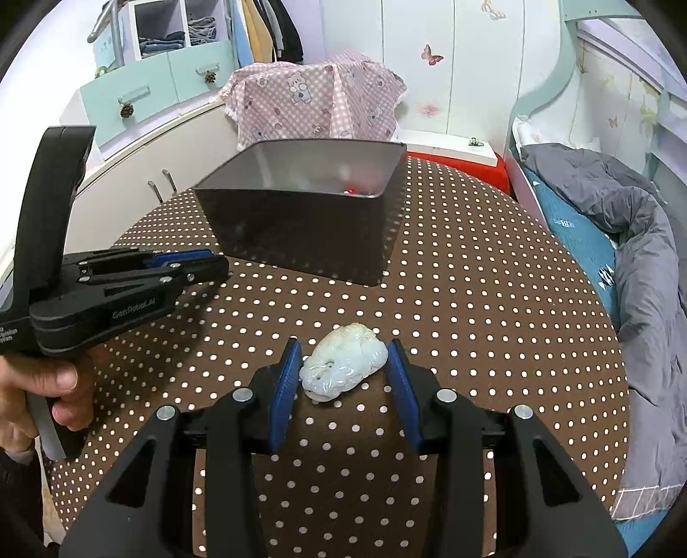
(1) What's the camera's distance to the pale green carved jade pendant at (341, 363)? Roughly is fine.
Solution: Its depth is about 12 centimeters.
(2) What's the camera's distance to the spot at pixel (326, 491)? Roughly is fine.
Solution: Its depth is about 9 centimeters.
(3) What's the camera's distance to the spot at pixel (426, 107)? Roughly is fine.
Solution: Its depth is about 125 centimeters.
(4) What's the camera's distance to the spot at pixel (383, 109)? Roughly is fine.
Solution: Its depth is about 108 centimeters.
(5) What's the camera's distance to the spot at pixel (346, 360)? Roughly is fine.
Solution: Its depth is about 12 centimeters.
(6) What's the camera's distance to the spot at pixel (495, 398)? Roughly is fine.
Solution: Its depth is about 12 centimeters.
